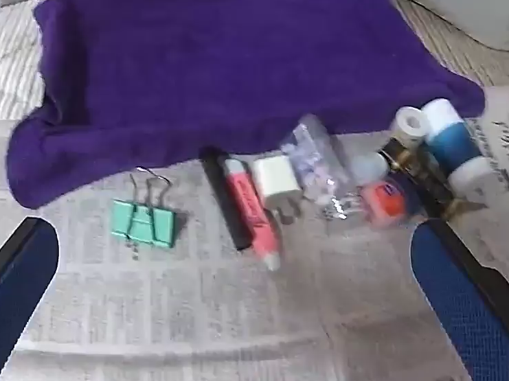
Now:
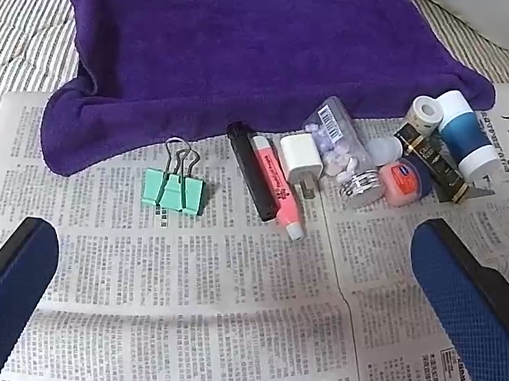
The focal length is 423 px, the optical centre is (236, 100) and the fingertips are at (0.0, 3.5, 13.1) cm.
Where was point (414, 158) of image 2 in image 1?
[400, 176]
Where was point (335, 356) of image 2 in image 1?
out of view
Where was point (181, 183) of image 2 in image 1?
[150, 215]
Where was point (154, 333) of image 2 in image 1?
[128, 373]
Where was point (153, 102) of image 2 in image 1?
[120, 129]
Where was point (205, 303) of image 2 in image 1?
[179, 341]
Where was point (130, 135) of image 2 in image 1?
[98, 164]
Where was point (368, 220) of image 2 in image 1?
[352, 246]
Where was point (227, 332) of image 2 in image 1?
[202, 371]
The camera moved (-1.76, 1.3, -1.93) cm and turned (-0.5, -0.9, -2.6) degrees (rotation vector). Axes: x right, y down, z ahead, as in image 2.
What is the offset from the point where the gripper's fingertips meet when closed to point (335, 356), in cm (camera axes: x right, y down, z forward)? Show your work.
Match in image 1: out of view, so can't triangulate
Depth by eye ≈ 21.8 cm
Right of the camera ≈ 6.0 cm
Down from the camera ≈ 15.6 cm
From the fingertips = (right, down, depth) − fingertips = (6.0, 15.6, 21.8) − (0.0, 3.5, 13.1) = (6.0, 12.1, 8.7) cm
Between the fingers? no
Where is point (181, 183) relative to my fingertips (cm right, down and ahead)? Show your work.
Match in image 1: (150, 215)
Lens distortion: too large to triangulate
Depth by eye ≈ 28.5 cm
Right of the camera = (x − centre x) × depth / focal length = (181 − 236) × 28.5 / 423 = -3.7 cm
Down from the camera = (y − centre y) × depth / focal length = (183 − 100) × 28.5 / 423 = 5.6 cm
From the fingertips = (right, down, depth) − fingertips = (-3.7, 5.6, 28.5) − (0.0, 3.5, 13.1) = (-3.7, 2.1, 15.4) cm
Between the fingers? no
